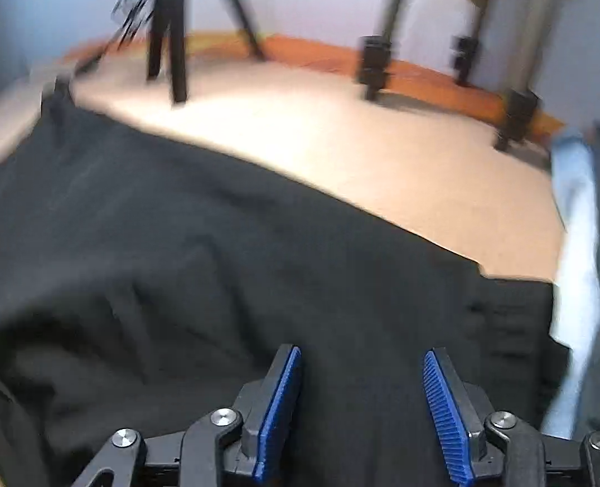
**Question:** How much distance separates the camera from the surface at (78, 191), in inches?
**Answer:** 7.4 inches

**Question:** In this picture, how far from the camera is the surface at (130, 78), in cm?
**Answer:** 30.0 centimetres

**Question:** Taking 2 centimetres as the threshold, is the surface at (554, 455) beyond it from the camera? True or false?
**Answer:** true

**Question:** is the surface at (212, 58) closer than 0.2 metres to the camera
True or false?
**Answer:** false

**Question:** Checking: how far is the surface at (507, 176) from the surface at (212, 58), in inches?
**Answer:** 11.4 inches

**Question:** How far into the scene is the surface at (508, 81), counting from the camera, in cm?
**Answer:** 26.4 centimetres

